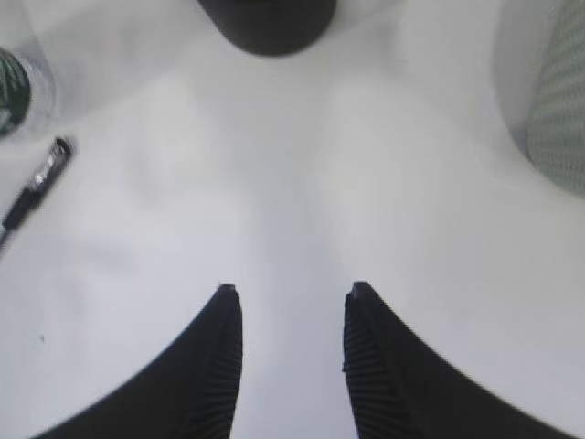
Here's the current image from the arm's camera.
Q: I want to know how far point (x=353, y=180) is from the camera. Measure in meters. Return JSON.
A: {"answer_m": 0.280}
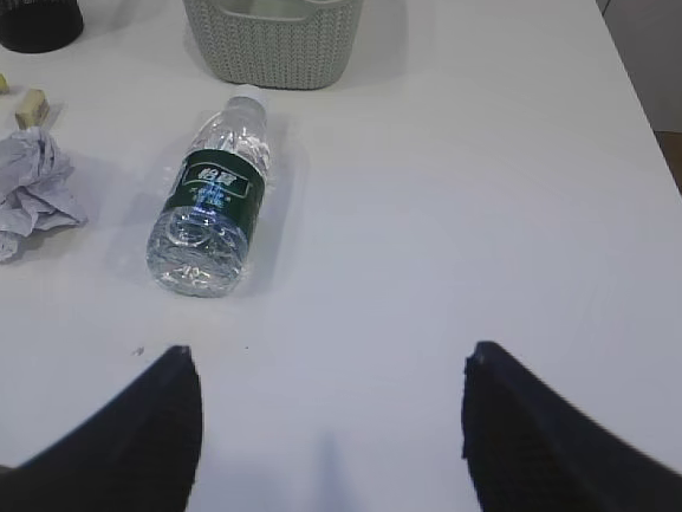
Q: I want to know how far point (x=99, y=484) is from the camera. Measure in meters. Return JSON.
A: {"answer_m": 0.072}
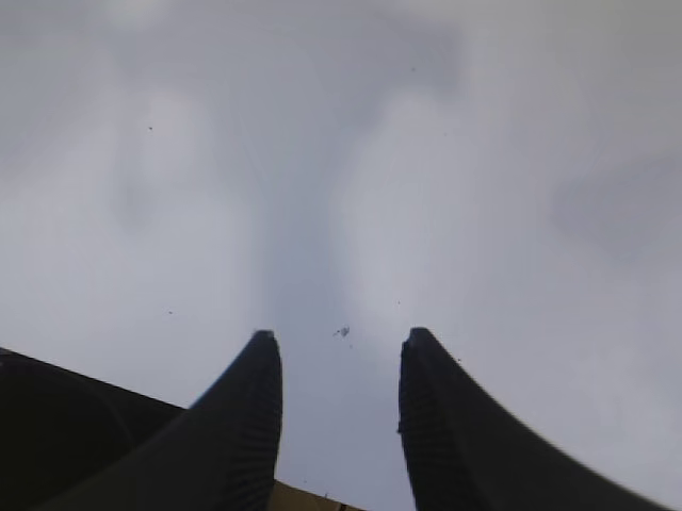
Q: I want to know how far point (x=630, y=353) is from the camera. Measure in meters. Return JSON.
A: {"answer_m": 0.290}
